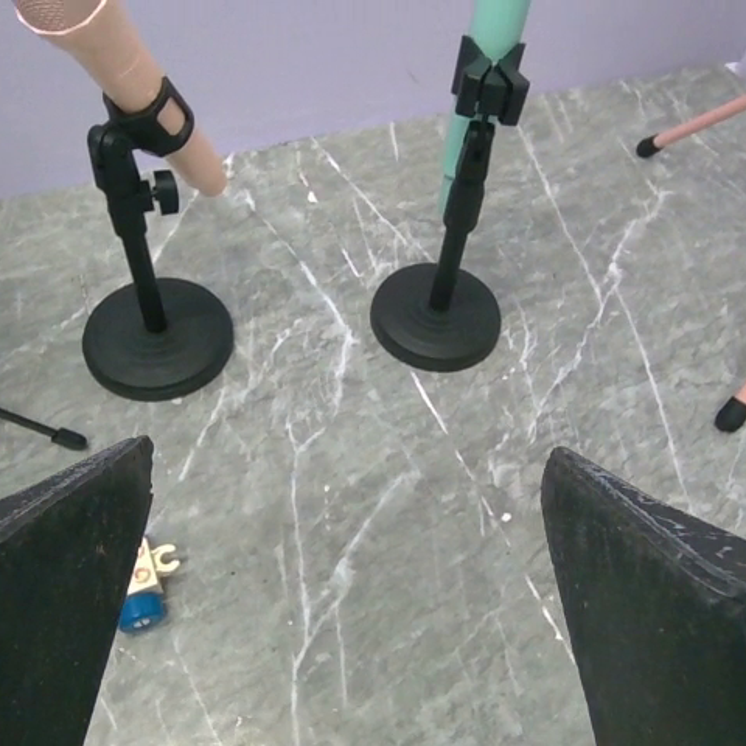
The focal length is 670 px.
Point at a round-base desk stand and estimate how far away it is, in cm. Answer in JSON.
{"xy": [157, 338], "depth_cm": 51.5}
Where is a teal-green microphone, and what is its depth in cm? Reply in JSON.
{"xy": [496, 31], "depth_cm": 41.4}
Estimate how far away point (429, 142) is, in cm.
71.5
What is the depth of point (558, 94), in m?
0.791
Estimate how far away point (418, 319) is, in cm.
55.1
